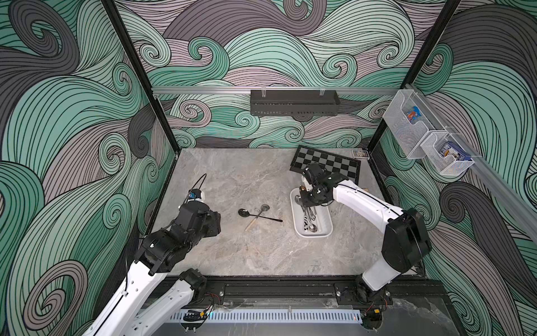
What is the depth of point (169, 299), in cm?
57.1
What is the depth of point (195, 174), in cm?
111.9
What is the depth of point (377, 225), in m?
0.510
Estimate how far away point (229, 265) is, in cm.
81.6
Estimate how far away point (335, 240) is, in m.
0.883
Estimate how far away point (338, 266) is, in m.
0.814
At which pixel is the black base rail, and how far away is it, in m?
(206, 293), 0.741 m
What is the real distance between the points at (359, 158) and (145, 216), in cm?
117.1
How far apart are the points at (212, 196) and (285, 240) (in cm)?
42.5
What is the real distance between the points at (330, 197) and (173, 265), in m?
0.460
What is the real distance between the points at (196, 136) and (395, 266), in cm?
110.0
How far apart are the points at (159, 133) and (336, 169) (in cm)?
97.0
